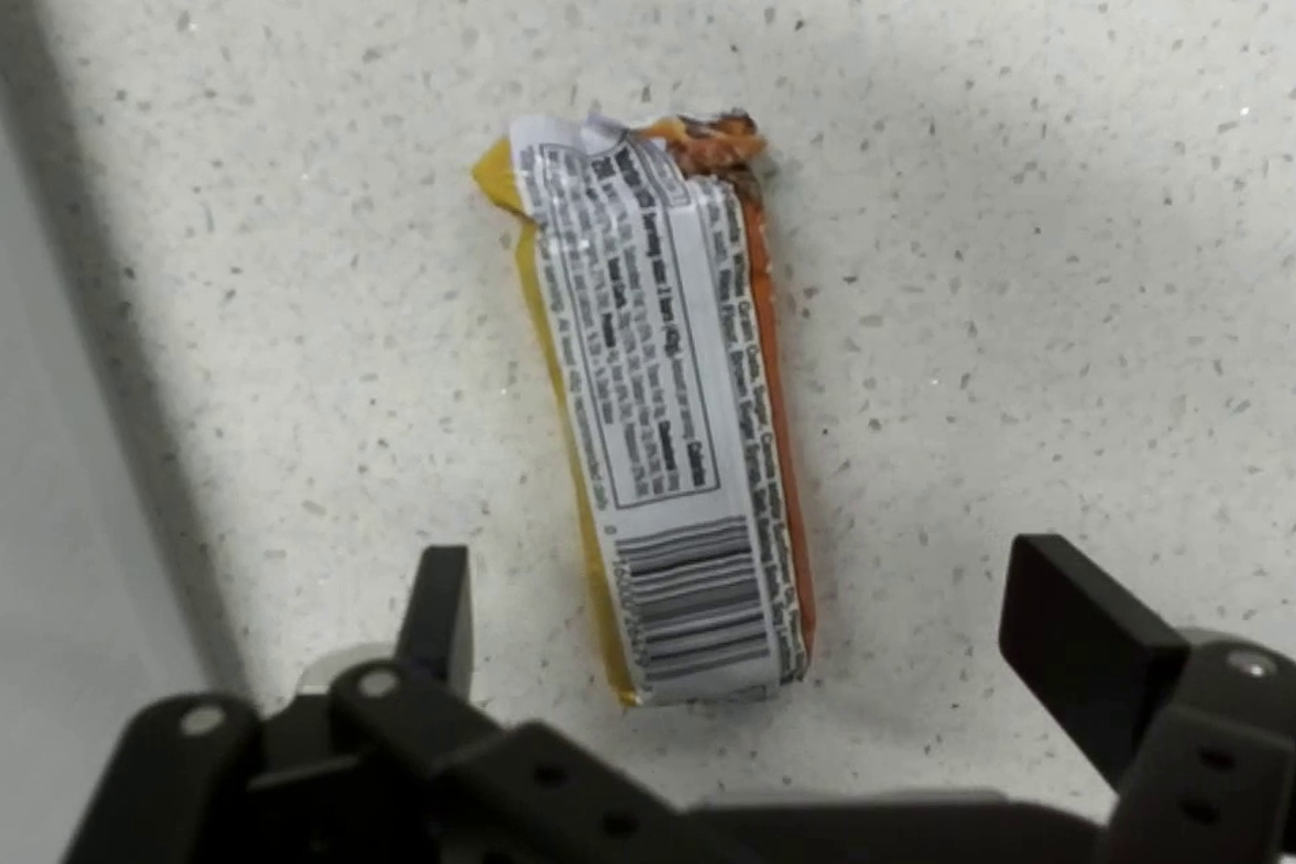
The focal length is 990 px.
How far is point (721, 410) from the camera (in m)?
0.174
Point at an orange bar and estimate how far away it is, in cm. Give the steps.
Position in the image: (665, 424)
Opposite edges: (614, 121), (678, 703)
Span in the image = √((678 - 614)² + (703 - 121)²) = 586 px
Real span ≈ 11.1 cm
Depth = focal length × real span / span in the image = 990 × 11.1 / 586 = 18.8 cm
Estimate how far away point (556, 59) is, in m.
0.178
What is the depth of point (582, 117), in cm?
18.2
